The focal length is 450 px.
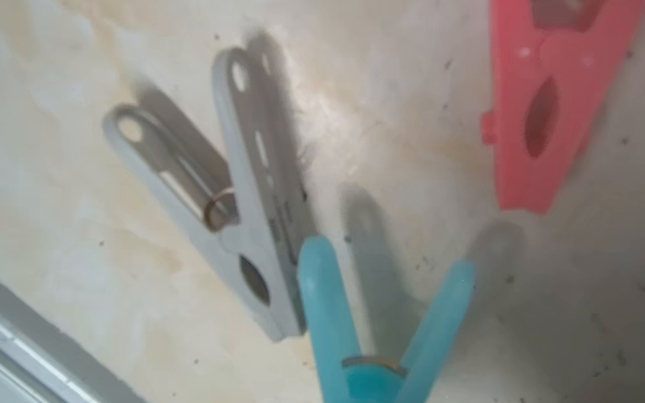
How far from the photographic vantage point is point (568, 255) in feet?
0.278

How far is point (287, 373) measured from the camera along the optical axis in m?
0.123

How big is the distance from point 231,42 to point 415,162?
42 mm

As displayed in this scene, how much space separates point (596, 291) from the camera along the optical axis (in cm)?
8.6

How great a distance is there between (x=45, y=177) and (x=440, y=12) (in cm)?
10.1

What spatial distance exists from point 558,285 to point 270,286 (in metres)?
0.059

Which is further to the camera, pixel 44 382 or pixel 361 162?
pixel 44 382

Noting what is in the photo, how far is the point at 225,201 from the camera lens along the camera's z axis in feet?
0.317

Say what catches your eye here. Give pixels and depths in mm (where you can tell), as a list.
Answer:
- teal clothespin [365,382]
- grey clothespin [239,203]: 89 mm

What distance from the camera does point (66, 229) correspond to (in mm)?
124

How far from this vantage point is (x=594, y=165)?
76mm

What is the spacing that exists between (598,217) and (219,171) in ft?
0.255

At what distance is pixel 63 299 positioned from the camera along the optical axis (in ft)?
0.450

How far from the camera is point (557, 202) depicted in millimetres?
81

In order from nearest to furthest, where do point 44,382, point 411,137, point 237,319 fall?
point 411,137 → point 237,319 → point 44,382

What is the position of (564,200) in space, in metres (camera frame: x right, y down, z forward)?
(0.046, 0.000, 0.080)

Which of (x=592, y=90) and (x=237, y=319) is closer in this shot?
(x=592, y=90)

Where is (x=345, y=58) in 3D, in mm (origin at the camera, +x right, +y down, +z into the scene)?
(5, -25, 82)
